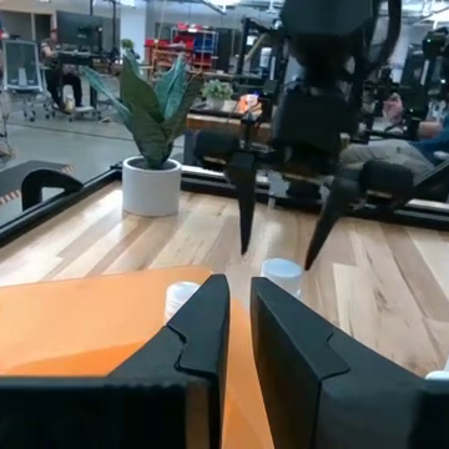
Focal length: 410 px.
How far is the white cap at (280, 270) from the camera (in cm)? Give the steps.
Actual span ≈ 3.3 cm
Edges: (265, 262), (300, 282)
Span in pixels = √((300 − 265)² + (282 − 262)²) = 40 px
Distance from the camera = focal length × actual span / span in pixels = 410 × 3.3 / 40 = 33.8 cm
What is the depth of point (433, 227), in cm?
65.6
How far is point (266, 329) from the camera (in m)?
0.088
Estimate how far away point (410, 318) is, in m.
0.421
